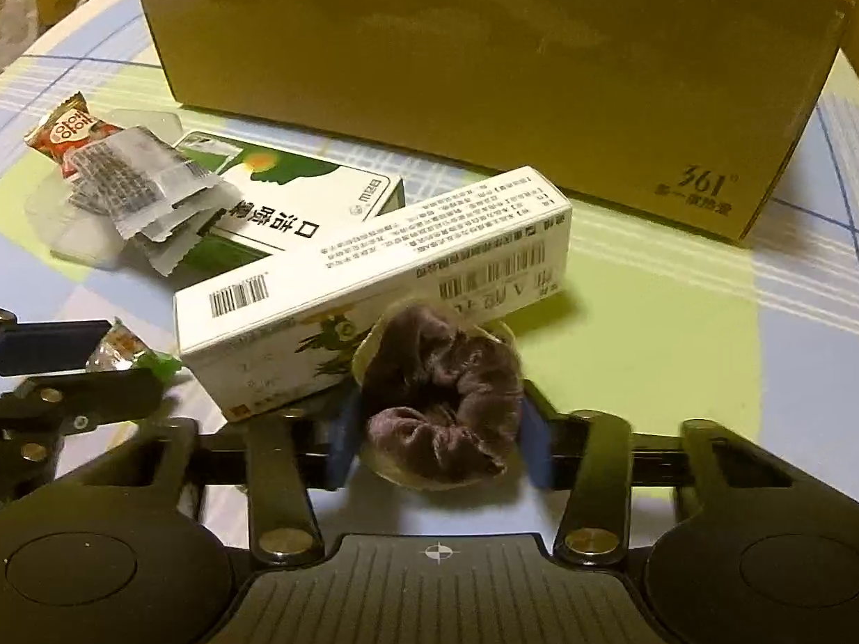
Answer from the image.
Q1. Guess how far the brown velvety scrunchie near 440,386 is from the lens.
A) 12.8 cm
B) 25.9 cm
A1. A) 12.8 cm

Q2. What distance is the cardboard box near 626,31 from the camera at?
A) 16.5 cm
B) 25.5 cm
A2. A) 16.5 cm

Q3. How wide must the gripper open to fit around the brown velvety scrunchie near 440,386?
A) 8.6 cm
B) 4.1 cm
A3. B) 4.1 cm

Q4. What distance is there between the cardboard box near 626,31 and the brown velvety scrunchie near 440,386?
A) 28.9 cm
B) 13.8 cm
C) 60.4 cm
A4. B) 13.8 cm

